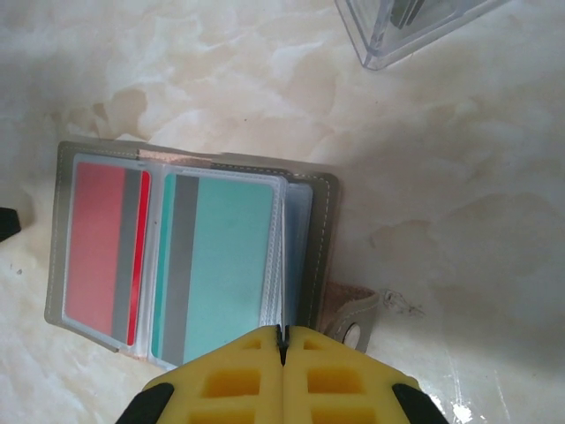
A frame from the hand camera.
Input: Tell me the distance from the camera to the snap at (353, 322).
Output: 12.2 cm
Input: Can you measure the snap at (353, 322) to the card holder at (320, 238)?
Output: 3.4 cm
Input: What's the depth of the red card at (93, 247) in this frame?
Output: 17.9 cm
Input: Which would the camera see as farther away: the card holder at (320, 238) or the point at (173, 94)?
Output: The point at (173, 94)
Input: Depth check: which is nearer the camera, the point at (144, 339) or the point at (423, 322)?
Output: The point at (423, 322)
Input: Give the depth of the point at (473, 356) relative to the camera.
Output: 11.6 cm
